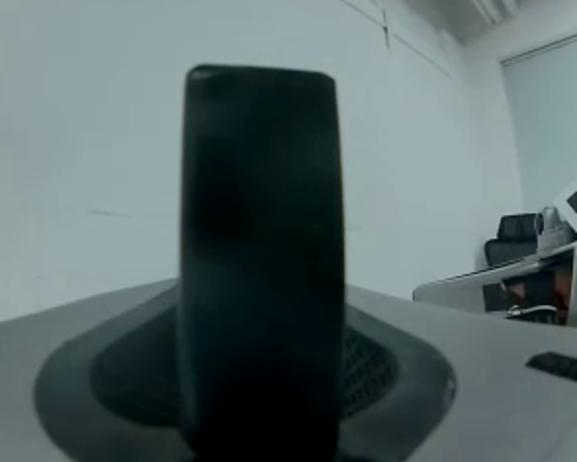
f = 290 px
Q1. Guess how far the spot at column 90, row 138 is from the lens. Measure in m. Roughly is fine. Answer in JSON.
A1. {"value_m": 0.59}

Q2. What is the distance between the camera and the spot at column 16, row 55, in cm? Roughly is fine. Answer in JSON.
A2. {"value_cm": 43}

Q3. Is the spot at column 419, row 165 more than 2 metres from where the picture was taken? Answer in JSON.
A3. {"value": false}

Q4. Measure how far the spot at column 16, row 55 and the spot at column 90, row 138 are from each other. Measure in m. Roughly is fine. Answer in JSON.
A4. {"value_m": 0.29}

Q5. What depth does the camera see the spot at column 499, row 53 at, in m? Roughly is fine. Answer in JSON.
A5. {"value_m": 2.09}

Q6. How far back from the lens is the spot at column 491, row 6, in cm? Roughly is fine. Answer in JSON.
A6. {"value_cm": 184}

